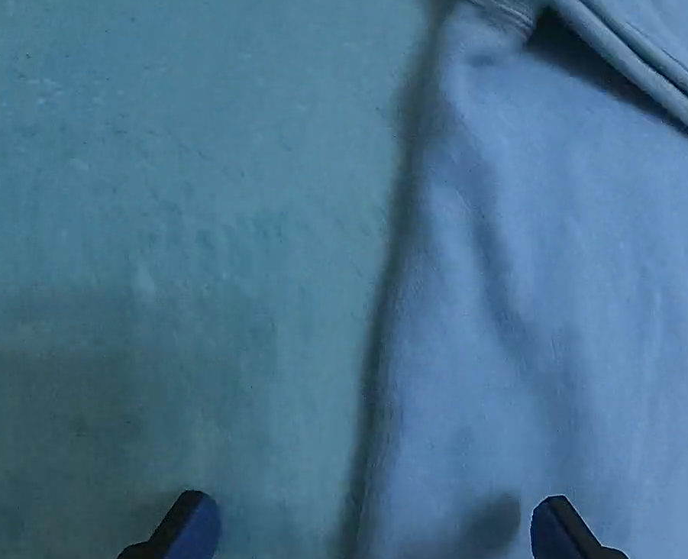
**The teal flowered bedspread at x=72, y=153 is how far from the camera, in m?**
0.116 m

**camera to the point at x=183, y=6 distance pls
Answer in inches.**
5.0 in

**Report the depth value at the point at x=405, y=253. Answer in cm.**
12.9 cm

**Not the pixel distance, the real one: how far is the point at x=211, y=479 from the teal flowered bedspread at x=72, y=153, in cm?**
10.0 cm

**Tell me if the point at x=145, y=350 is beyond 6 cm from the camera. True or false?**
true

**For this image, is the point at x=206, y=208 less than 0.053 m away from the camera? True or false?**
false

